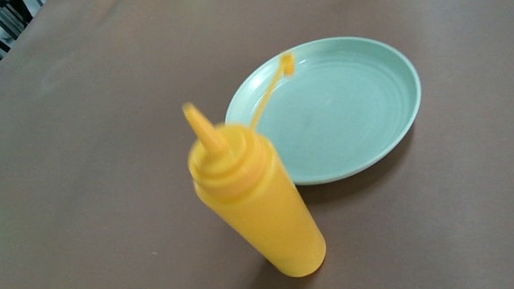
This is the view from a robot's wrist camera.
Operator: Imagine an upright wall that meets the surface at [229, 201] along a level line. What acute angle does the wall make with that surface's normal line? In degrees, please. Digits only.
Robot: 80
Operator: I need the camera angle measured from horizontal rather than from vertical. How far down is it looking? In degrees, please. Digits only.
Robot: 45
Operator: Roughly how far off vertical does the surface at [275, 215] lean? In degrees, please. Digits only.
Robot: 1
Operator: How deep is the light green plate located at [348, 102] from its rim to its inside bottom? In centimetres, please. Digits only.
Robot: 2.2
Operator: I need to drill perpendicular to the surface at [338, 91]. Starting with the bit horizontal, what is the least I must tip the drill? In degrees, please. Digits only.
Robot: 88
